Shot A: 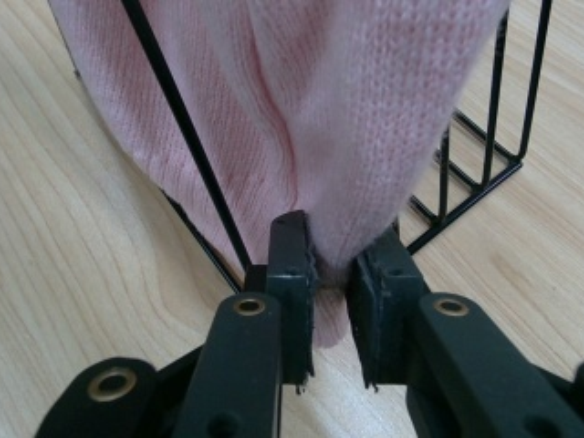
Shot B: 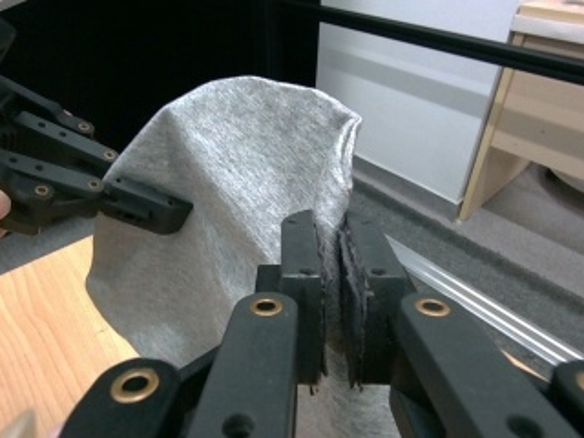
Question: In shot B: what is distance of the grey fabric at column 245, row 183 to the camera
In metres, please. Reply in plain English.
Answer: The depth at the grey fabric at column 245, row 183 is 0.162 m.

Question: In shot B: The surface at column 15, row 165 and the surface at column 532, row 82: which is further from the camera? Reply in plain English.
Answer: Between the surface at column 15, row 165 and the surface at column 532, row 82, the object deeper in the scene is the surface at column 532, row 82.

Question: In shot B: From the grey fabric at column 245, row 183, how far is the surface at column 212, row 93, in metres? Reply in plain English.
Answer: The distance separating the grey fabric at column 245, row 183 and the surface at column 212, row 93 is roughly 0.047 m.

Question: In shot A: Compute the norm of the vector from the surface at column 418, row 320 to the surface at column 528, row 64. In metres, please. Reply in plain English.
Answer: In the real scene, the surface at column 418, row 320 and the surface at column 528, row 64 are separated by 0.251 m, point to point.

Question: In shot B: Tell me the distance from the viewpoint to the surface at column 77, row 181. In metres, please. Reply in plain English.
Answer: The surface at column 77, row 181 sits 0.184 m from the camera.

